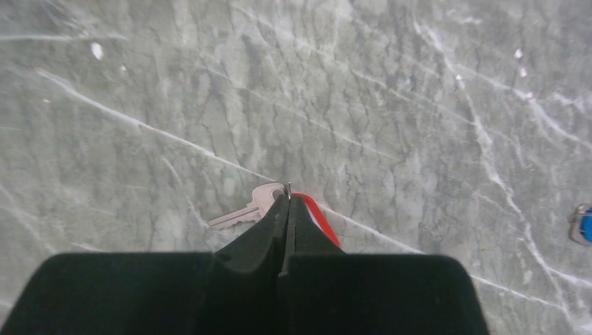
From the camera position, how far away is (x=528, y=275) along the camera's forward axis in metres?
0.183

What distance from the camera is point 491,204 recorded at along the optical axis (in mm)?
177

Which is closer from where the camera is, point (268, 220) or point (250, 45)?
point (268, 220)

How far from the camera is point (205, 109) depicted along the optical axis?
0.535 feet

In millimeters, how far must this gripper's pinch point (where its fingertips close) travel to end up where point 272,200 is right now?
20

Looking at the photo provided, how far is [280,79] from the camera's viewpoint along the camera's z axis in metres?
0.163

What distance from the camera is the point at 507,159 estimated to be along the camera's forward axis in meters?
0.174

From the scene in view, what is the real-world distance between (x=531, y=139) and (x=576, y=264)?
0.084 metres

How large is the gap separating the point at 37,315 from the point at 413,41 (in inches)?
7.09

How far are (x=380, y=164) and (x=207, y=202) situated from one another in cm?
10.0

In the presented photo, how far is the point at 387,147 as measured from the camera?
0.558 feet

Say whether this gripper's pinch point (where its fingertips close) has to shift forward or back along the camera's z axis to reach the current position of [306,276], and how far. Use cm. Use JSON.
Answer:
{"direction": "back", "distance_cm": 11.7}

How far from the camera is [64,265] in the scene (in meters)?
0.033

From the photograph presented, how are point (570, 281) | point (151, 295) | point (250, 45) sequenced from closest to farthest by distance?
1. point (151, 295)
2. point (250, 45)
3. point (570, 281)

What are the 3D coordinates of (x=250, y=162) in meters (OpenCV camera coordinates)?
(-0.028, -0.002, 0.168)

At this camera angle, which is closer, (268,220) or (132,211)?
(268,220)

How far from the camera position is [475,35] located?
0.541 ft

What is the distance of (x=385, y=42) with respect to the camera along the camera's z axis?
0.535 ft

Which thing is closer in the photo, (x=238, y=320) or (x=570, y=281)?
(x=238, y=320)

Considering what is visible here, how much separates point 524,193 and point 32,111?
27.9cm

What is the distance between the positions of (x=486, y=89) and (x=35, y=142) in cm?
24.9

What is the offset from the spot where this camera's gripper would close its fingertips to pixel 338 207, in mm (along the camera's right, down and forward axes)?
(27, 5, 24)

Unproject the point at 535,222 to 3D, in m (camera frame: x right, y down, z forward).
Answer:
(0.140, 0.034, 0.179)

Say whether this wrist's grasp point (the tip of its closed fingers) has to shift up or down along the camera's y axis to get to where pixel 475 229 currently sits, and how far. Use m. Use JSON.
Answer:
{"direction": "down", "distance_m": 0.019}

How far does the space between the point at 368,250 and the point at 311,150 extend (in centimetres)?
6.8

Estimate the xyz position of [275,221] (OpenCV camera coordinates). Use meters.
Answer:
(-0.009, 0.020, 0.107)

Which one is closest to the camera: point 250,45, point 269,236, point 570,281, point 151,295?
point 151,295
